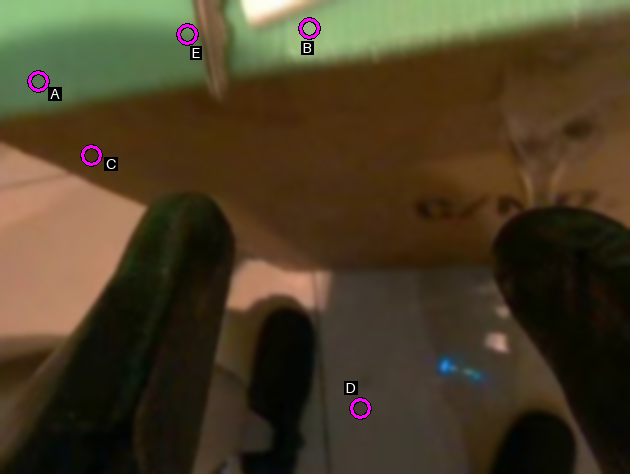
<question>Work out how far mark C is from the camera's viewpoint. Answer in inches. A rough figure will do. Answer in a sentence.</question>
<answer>Its depth is about 9 in.</answer>
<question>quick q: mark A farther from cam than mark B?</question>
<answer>Yep</answer>
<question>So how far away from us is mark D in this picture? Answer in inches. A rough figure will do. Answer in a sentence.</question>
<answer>That's 25 in.</answer>
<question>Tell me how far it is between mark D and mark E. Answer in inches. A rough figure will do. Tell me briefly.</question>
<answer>Looks like 21 in.</answer>
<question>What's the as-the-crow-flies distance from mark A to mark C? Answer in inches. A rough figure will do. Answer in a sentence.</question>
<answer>I get 2 in.</answer>
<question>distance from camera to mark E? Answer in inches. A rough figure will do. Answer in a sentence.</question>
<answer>Mark E sits about 6 in away.</answer>
